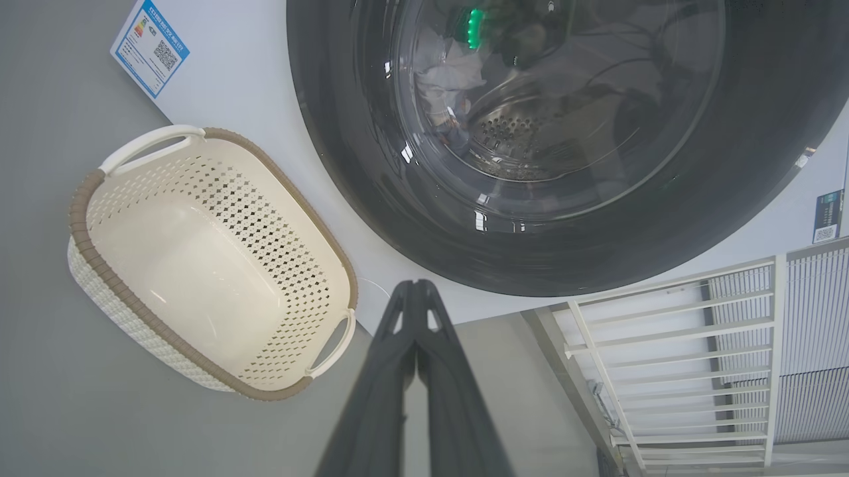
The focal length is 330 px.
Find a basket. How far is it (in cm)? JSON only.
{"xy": [207, 260], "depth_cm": 43.7}
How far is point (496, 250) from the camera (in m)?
0.384
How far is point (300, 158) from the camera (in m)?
0.408
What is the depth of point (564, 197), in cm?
36.4
